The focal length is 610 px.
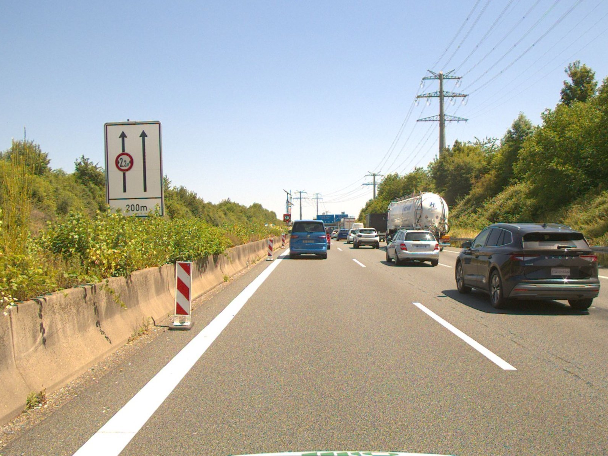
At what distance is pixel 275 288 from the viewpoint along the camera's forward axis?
15.4 meters

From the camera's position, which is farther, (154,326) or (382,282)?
(382,282)

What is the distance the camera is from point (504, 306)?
1156cm

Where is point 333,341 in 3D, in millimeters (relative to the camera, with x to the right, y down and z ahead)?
(397, 1463, 8330)

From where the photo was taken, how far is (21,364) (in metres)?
5.38

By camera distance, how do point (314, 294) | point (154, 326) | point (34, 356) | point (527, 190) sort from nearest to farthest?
1. point (34, 356)
2. point (154, 326)
3. point (314, 294)
4. point (527, 190)

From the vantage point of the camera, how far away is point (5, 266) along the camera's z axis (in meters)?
5.34

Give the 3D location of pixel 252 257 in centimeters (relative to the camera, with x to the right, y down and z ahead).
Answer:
(-222, 121, 2632)

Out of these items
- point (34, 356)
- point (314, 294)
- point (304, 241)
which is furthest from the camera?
point (304, 241)

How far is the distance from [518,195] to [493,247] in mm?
40713

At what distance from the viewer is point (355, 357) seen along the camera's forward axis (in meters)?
7.30

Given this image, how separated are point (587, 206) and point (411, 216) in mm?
11065

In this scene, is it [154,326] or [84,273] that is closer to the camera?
[84,273]

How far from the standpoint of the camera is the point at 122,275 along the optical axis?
8.60m

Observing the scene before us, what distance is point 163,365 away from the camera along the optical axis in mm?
6936

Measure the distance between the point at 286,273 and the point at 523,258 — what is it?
1060 cm

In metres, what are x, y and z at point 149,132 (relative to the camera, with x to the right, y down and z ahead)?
(-3.36, -1.99, 13.43)

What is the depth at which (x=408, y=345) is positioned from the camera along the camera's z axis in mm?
8107

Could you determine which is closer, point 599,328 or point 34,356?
point 34,356

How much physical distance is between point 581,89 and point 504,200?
13401 millimetres

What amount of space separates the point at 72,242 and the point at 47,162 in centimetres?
6678

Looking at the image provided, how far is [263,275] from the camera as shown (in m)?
19.8

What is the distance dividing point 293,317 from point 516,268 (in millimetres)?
4170
